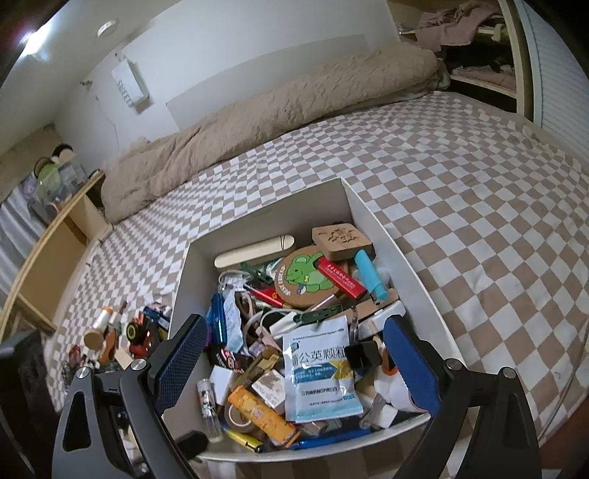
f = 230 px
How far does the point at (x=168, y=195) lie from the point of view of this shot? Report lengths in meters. about 0.931 meters
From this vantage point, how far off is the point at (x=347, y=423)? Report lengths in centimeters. about 16.7 centimeters
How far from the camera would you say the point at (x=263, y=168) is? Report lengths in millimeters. about 707 millimeters
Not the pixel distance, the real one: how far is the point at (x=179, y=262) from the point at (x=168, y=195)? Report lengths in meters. about 0.589 meters
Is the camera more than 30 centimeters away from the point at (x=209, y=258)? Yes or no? yes
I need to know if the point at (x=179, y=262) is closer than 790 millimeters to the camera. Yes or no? yes
